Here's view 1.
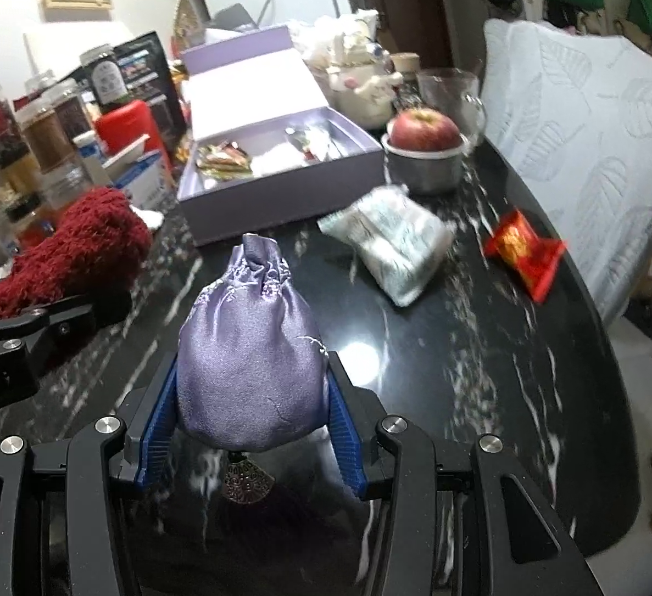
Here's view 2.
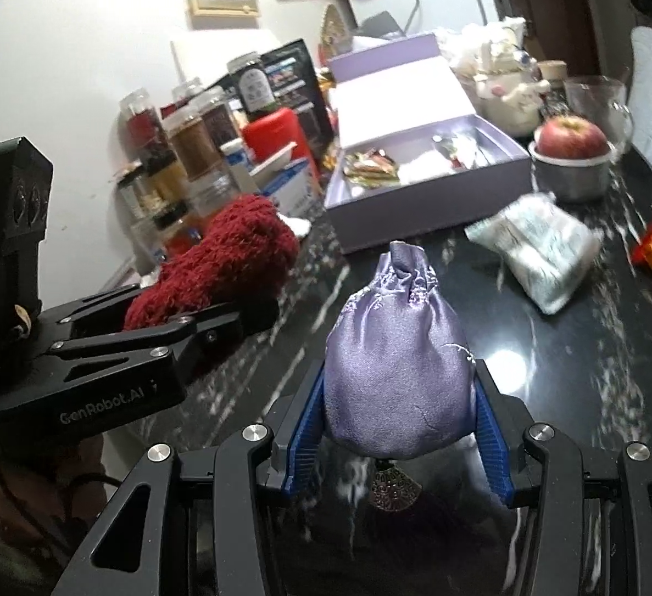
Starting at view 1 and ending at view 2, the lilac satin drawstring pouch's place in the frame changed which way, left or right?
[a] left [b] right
[b] right

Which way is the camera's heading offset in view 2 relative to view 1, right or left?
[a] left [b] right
[a] left

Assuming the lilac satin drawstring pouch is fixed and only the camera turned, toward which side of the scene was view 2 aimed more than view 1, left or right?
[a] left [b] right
[a] left

